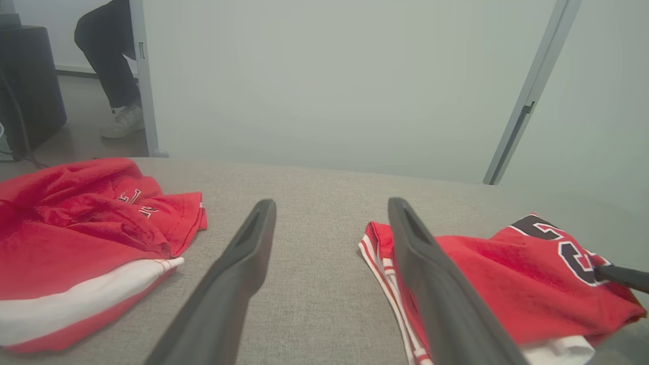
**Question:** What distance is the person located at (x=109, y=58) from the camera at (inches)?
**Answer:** 52.0 inches

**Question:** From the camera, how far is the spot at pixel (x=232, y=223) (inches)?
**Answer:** 12.5 inches

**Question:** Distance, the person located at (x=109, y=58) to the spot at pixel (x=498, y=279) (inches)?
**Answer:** 67.3 inches

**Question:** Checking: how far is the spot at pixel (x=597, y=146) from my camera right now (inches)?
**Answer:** 33.6 inches

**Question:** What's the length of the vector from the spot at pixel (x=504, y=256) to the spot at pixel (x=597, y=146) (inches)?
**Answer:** 37.9 inches

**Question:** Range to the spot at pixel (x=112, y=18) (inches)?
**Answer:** 49.9 inches

